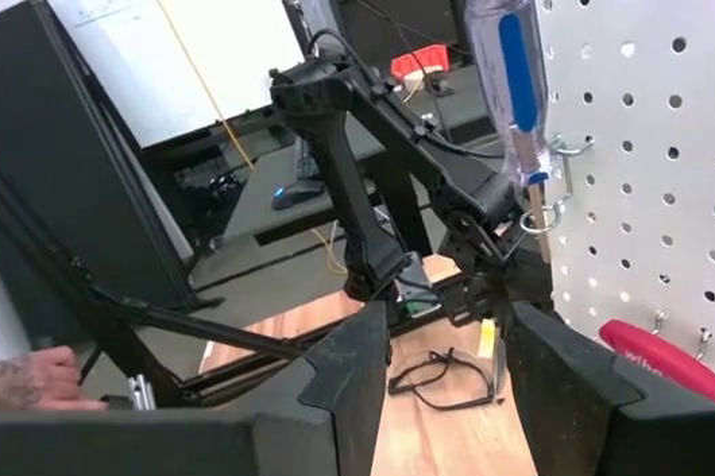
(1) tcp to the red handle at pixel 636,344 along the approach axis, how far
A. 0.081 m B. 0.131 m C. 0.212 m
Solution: B
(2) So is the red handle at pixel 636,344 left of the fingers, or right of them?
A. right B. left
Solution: A
